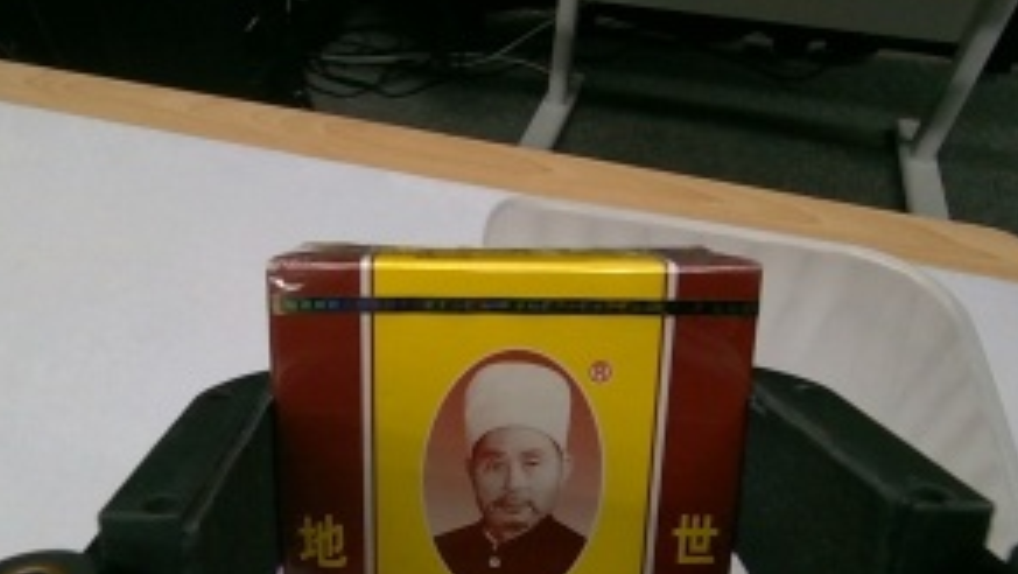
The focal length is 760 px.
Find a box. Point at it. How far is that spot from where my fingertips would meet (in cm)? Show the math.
Where the fingertips would meet: pixel (503, 411), depth ≈ 11.2 cm
Box: pixel (512, 383), depth ≈ 8.7 cm
Forward = object depth − fingertip depth = 8.7 − 11.2 = -2.5 cm
Right of the fingertips ≈ -0.1 cm
Down from the fingertips ≈ -0.5 cm
Total distance = √(forward² + right² + down²) = √((-2.5)² + (-0.1)² + (-0.5)²) = 2.6 cm
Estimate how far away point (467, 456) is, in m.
0.09
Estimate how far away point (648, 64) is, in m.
1.87
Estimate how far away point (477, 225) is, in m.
0.36
